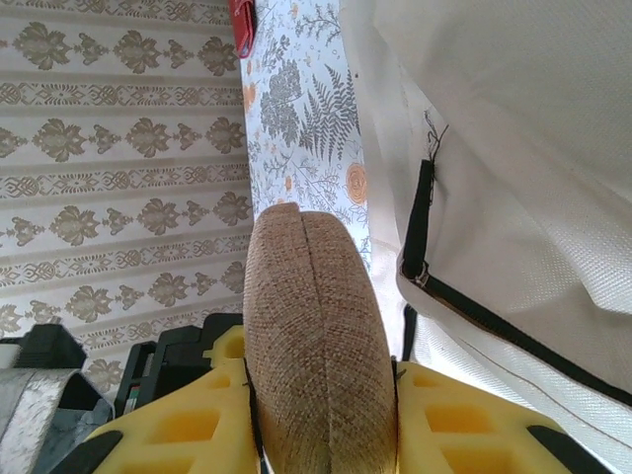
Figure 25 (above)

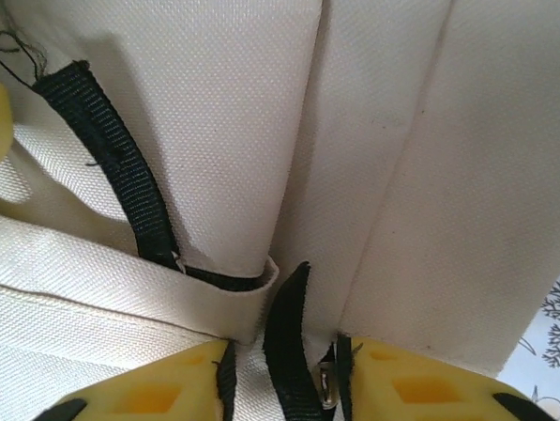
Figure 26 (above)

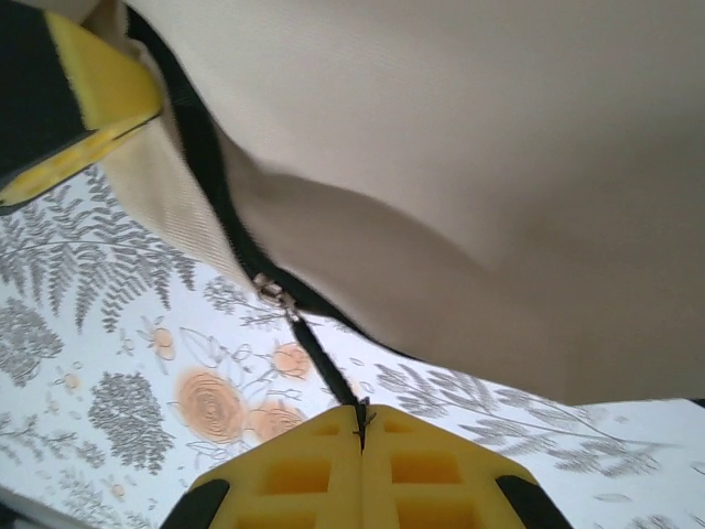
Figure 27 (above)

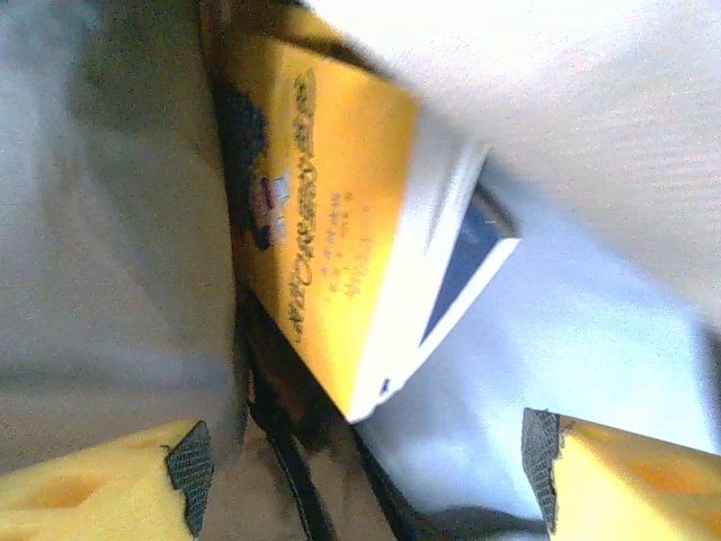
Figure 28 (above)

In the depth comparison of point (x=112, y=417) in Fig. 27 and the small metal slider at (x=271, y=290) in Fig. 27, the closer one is the small metal slider at (x=271, y=290) in Fig. 27.
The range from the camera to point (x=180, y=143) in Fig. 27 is seventeen centimetres.
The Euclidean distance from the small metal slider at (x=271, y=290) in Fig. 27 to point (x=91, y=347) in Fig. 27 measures thirteen centimetres.
